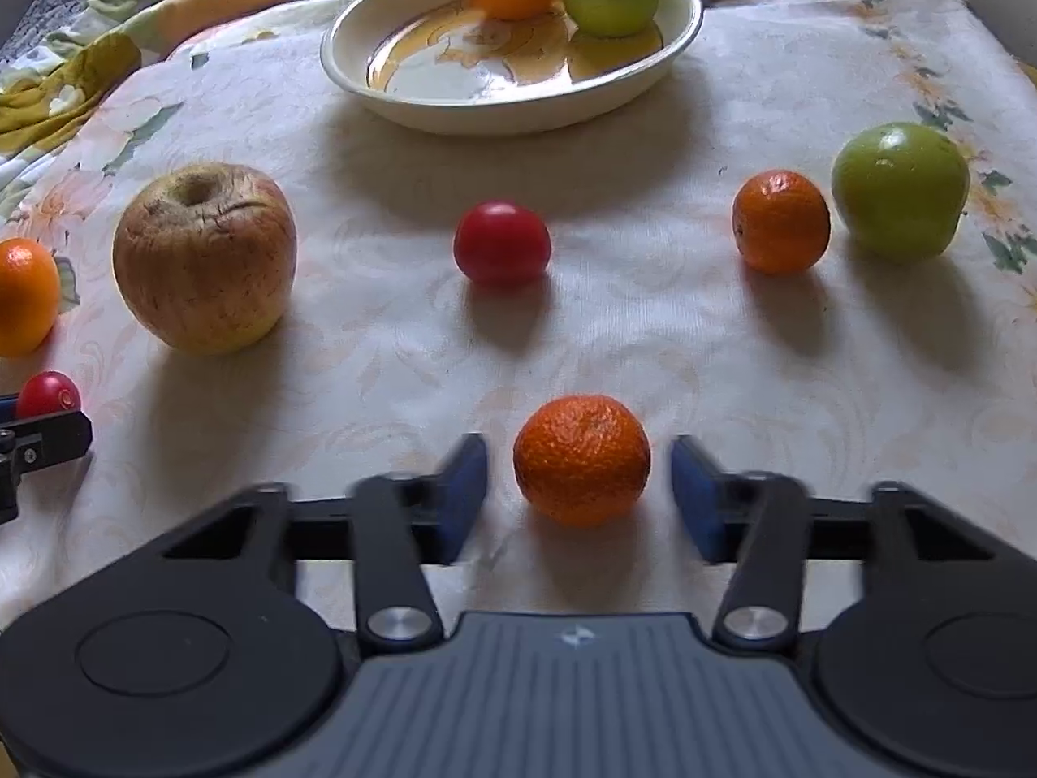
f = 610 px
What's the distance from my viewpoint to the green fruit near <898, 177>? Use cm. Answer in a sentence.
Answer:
From the lens, the green fruit near <898, 177> is about 18.3 cm away.
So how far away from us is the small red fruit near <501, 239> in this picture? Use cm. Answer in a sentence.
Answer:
Relative to the camera, the small red fruit near <501, 239> sits at a depth of 19.5 cm.
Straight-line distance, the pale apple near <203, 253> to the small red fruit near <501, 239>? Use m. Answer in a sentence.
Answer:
The real-world distance between the pale apple near <203, 253> and the small red fruit near <501, 239> is approximately 0.096 m.
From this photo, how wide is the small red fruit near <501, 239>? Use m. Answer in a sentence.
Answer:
For the small red fruit near <501, 239>, the width is 0.032 m.
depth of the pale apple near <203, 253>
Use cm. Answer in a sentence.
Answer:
From the lens, the pale apple near <203, 253> is about 15.9 cm away.
